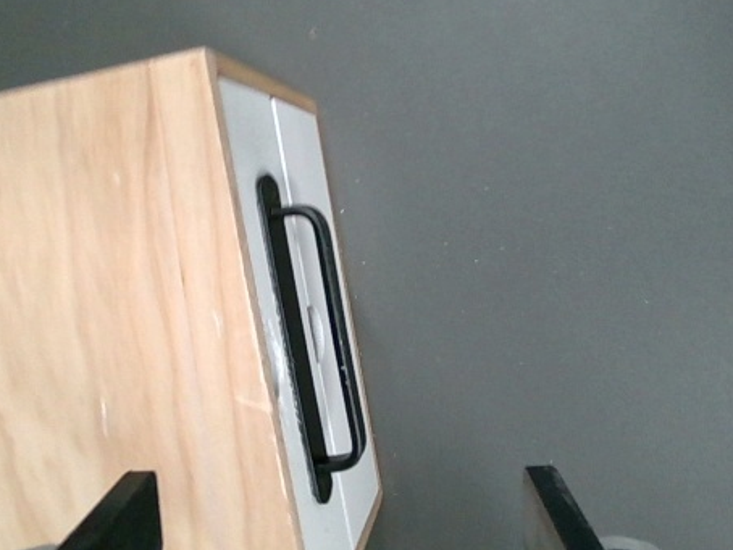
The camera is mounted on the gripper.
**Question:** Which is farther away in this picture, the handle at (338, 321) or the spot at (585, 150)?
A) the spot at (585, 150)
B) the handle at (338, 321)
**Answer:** A

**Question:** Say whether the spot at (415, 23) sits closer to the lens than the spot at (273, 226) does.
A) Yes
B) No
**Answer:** B

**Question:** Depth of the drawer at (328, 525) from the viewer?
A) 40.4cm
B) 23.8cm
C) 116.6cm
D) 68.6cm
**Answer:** A

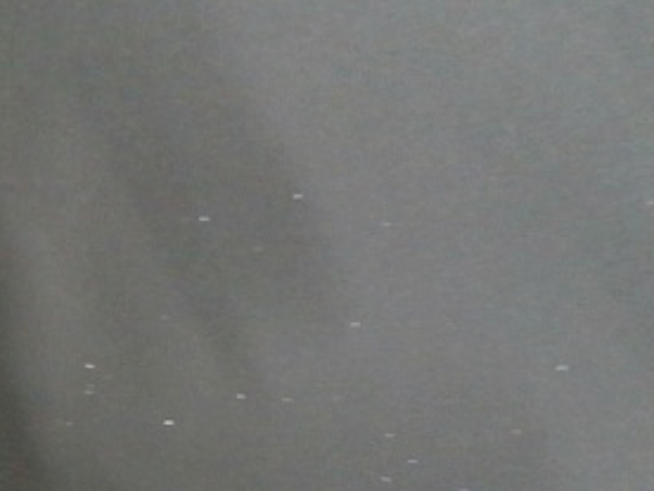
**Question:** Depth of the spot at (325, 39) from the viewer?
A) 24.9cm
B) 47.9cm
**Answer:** A

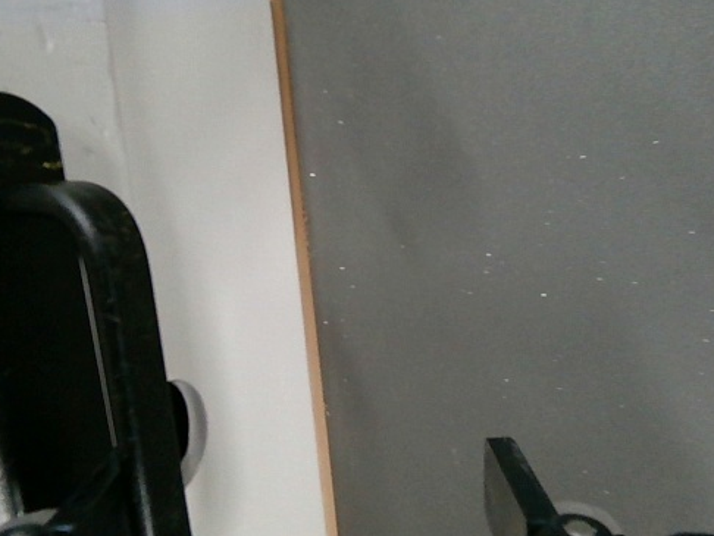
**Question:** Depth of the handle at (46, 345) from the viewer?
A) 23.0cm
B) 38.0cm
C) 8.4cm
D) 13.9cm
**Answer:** D

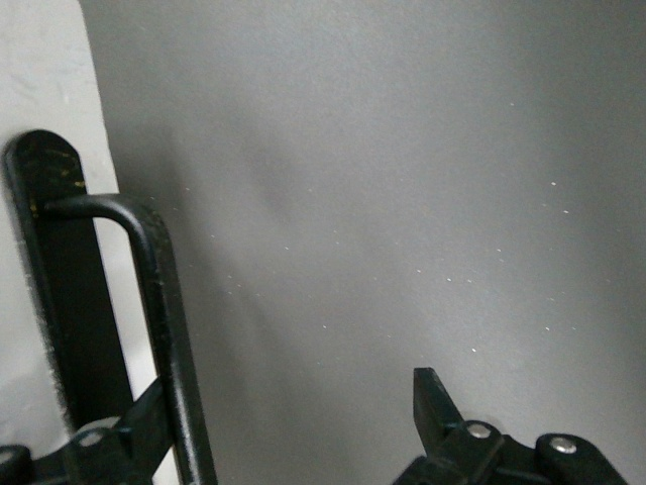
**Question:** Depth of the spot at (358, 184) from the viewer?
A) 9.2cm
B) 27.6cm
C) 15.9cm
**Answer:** B

